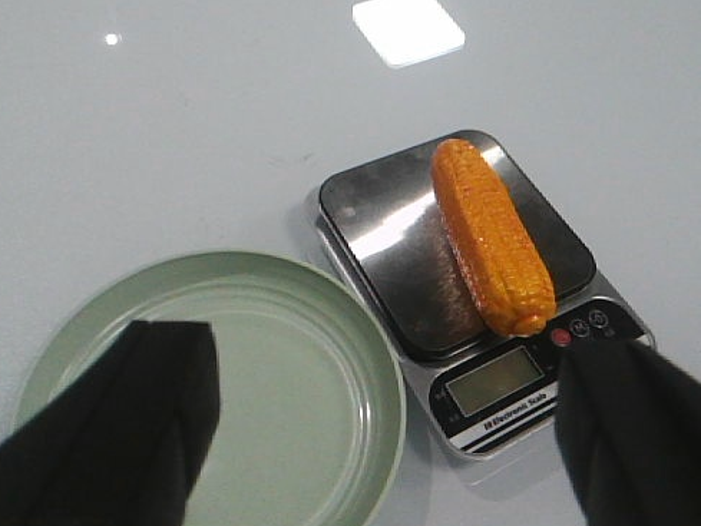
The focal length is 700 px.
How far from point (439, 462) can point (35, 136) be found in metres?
0.360

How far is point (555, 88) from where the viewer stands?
0.573m

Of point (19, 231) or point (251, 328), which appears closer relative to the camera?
point (251, 328)

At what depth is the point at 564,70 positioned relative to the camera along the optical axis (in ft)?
1.925

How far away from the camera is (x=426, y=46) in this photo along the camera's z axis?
59.6 cm

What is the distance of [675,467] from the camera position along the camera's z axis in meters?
0.082

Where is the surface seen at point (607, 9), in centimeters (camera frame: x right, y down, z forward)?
(24.2, -23.9, 64.0)

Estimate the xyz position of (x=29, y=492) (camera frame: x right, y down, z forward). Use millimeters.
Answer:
(-33, 24, 77)

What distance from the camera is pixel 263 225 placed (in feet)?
1.565

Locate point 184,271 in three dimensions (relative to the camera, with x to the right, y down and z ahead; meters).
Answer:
(-0.099, 0.005, 0.427)

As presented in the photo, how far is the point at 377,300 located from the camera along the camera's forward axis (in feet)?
1.330

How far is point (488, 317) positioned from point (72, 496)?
1.050 feet

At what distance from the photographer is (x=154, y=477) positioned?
3.29 inches

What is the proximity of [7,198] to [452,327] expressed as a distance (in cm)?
30.7

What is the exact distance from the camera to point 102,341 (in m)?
0.407

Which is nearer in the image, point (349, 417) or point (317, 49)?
point (349, 417)

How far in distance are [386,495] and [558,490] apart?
10.2 centimetres

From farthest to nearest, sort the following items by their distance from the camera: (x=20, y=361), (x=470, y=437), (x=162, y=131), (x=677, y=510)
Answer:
(x=162, y=131), (x=20, y=361), (x=470, y=437), (x=677, y=510)

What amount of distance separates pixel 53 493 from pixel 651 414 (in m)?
0.070

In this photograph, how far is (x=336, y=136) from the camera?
52.8 cm

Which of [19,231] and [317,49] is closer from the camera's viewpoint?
[19,231]

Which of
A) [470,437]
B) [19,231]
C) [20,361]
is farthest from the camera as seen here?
[19,231]

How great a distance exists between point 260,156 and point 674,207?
0.305 meters
